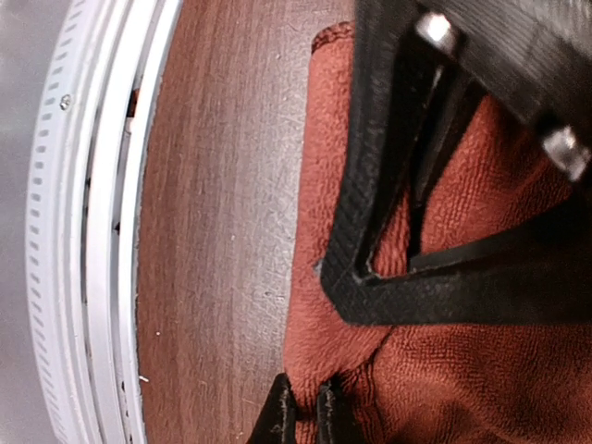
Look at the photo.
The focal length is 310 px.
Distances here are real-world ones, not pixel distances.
> How distant is point (421, 304) from point (188, 50)?
5.2 inches
> How distant is point (249, 90) from point (260, 294)?
2.9 inches
> How distant is point (274, 370) from point (189, 308)?
1.7 inches
> Can you tell how far point (188, 50) is from the camera?
4.7 inches
> Tell me the distance from the camera to point (249, 90).
4.3 inches
> Point (421, 304) and point (260, 294): which is further from the camera?
Point (260, 294)
> What's the range from the camera to point (189, 308)?
4.7 inches
